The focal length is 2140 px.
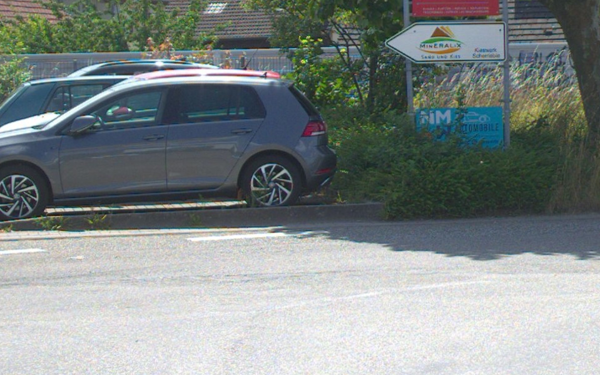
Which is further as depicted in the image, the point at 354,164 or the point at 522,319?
the point at 354,164

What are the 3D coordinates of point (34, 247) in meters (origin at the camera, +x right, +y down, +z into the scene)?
(-2.53, 0.57, 20.63)

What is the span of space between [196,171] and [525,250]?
4172 mm

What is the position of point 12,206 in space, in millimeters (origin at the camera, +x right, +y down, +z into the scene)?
(-2953, 191, 22260)

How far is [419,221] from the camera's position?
22370 millimetres

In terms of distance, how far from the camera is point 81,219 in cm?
2190

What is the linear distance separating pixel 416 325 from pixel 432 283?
313 cm

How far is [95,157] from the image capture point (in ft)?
72.7

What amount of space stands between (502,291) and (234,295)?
204 cm

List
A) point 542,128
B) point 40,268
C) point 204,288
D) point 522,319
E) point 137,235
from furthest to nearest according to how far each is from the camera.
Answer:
point 542,128 > point 137,235 > point 40,268 > point 204,288 > point 522,319

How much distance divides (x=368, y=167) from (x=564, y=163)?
2.25 m

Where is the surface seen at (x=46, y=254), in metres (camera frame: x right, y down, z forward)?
(-2.34, 0.61, 20.02)

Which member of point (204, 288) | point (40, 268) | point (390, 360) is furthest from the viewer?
point (40, 268)

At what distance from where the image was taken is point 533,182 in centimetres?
2273

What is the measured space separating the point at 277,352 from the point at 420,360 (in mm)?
964

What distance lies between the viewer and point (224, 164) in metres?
22.4

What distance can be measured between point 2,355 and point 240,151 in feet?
32.2

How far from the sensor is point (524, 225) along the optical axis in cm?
2206

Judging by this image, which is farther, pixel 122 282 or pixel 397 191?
pixel 397 191

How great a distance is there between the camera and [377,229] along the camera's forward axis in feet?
71.9

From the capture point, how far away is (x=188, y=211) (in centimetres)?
2205

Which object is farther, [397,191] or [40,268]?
[397,191]

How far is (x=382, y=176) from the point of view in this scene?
23398 millimetres
